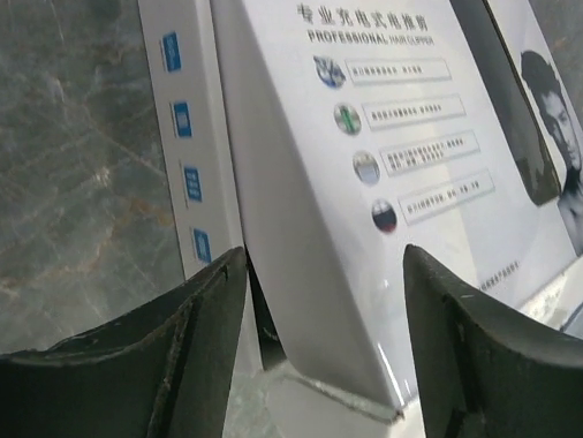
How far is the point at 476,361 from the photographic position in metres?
0.075

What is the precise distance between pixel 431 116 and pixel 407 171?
0.037 m

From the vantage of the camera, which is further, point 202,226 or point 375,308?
point 202,226

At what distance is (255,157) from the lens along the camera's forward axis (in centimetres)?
17.6

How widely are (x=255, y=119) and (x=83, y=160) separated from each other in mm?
91

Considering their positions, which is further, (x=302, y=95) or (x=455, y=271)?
(x=455, y=271)

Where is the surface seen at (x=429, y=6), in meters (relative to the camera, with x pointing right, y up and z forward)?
(0.073, 0.113, 0.229)

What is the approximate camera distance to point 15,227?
198 mm

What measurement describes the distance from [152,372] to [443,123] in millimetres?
178

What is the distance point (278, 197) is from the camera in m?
0.171

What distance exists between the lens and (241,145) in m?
0.180

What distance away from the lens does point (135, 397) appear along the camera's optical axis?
0.067 metres

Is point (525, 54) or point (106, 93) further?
point (525, 54)

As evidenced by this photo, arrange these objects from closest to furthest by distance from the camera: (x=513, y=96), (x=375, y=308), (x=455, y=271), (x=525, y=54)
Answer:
(x=375, y=308)
(x=455, y=271)
(x=513, y=96)
(x=525, y=54)

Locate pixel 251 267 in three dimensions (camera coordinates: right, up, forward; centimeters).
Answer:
(-1.7, -2.1, 19.9)

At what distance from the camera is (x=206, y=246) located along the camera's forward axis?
0.703 ft

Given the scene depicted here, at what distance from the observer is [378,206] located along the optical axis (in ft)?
0.558

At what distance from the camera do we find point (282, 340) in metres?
0.192

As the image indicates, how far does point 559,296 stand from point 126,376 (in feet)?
0.827

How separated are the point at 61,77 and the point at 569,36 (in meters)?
0.588

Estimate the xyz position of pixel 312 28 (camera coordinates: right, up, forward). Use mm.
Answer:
(8, 75, 175)

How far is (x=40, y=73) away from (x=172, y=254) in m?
0.103

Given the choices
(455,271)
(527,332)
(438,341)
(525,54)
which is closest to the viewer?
(527,332)
